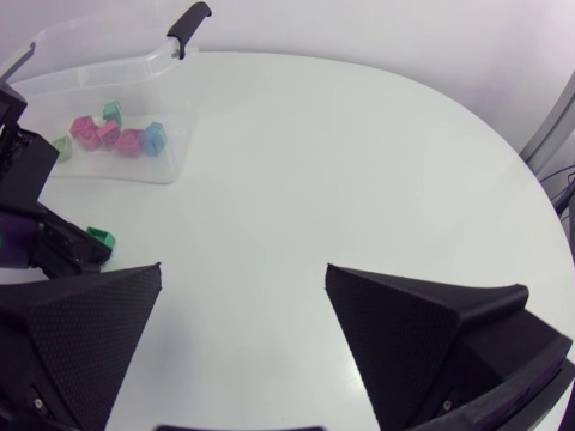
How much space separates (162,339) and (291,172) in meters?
0.240

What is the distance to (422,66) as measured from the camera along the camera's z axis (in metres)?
0.528

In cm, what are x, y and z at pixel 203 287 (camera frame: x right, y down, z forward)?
(-8.1, 7.2, 25.1)

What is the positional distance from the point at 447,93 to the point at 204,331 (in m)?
0.757

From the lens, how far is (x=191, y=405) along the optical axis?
19.1 cm

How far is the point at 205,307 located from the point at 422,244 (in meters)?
0.259

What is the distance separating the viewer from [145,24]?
0.736ft

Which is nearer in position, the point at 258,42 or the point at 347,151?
the point at 347,151

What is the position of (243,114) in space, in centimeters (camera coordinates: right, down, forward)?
(-6.3, -15.1, 38.3)

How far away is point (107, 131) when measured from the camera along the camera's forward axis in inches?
9.16

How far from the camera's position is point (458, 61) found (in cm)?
49.9

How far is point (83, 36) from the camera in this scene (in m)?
0.221

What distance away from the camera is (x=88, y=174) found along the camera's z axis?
0.969 ft

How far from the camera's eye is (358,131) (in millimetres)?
397

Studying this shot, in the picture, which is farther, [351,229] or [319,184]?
[319,184]

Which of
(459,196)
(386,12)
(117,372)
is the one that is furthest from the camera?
(386,12)

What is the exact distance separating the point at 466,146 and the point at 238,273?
468 millimetres

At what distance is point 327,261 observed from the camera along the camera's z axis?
0.283 meters

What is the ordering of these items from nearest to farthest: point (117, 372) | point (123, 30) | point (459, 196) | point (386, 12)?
point (117, 372) → point (123, 30) → point (459, 196) → point (386, 12)

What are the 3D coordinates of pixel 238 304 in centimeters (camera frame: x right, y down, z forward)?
(-4.4, 8.6, 24.8)

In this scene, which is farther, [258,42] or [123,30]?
[258,42]

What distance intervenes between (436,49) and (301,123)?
1.417 ft

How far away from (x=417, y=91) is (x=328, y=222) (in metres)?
0.411
